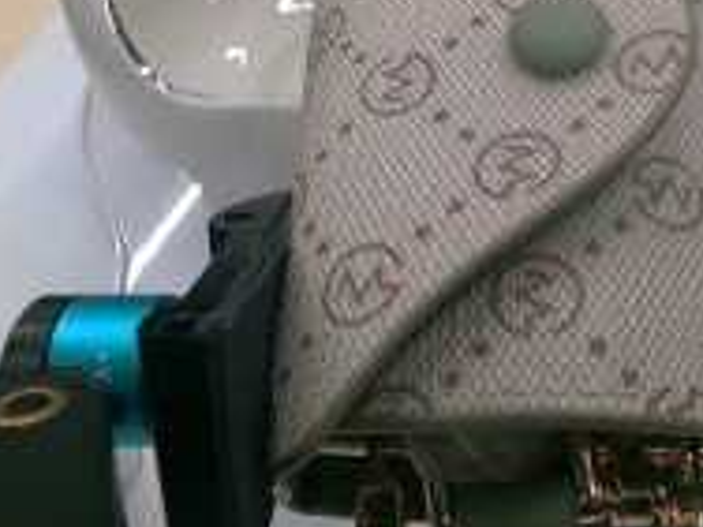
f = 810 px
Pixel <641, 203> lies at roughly 76 mm from the camera.
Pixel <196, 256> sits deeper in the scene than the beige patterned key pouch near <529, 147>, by 190 mm.
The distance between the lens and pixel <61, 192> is 303 mm.
